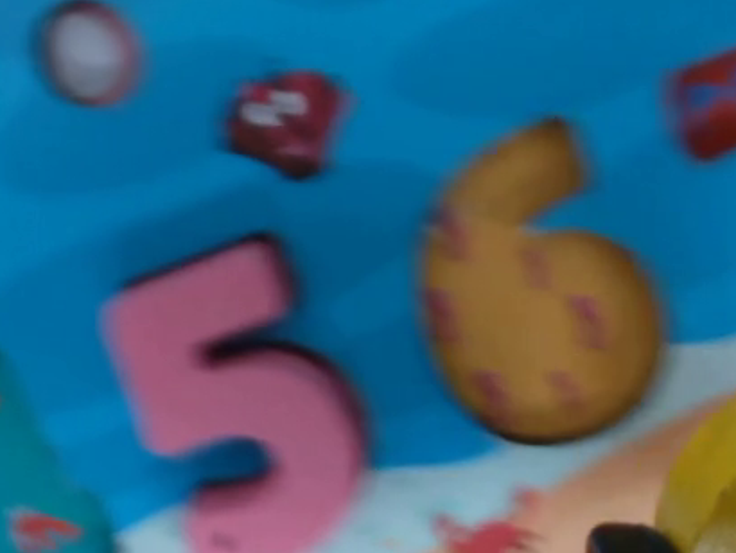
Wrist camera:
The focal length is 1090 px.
Operator: Point column 286, row 474: more than 6 cm from the lens or not? (Y/N)
Robot: Y
Operator: Does the board at column 78, row 114 lie beyond 10 cm of the camera? (Y/N)
Robot: Y
Operator: What is the Euclidean distance between point column 729, row 112 and point column 279, row 491, in cm? Leave out the unit.
Robot: 7.3
